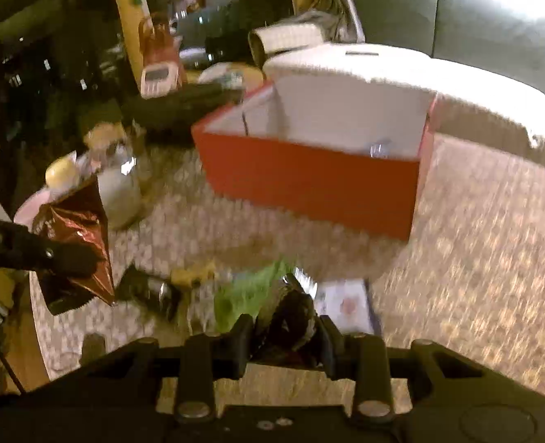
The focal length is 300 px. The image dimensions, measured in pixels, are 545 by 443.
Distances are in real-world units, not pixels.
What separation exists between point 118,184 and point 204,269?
21.8 cm

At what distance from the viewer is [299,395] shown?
21.7 cm

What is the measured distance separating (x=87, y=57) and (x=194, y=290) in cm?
290.4

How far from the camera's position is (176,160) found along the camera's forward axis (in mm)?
576

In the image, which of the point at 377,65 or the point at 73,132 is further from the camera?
the point at 73,132

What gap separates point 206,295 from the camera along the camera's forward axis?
283mm

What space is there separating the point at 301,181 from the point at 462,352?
240mm

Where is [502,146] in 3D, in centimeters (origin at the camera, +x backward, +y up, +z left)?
(-75.0, 26.0, -72.3)

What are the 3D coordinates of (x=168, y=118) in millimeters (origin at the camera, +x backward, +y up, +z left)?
(-529, 196, 195)

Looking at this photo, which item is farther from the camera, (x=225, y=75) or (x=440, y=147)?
(x=225, y=75)

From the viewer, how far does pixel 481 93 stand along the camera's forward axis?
835 millimetres

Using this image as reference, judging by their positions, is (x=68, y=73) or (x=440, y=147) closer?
(x=440, y=147)

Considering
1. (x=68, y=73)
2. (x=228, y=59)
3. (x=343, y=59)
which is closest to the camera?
(x=343, y=59)

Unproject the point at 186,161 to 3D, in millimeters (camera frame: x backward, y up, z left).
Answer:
(-560, 115, 164)

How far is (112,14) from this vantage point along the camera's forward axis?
2.086 m

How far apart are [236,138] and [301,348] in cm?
27.5

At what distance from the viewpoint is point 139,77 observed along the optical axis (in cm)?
112.3

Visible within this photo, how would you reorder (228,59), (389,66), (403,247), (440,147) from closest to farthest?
(403,247), (440,147), (389,66), (228,59)

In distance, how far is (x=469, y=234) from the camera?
1.010 ft

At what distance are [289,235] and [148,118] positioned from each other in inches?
16.14

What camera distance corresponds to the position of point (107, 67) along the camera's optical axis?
7.240 feet

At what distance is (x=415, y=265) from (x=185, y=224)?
0.978 feet

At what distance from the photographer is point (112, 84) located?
7.355 feet
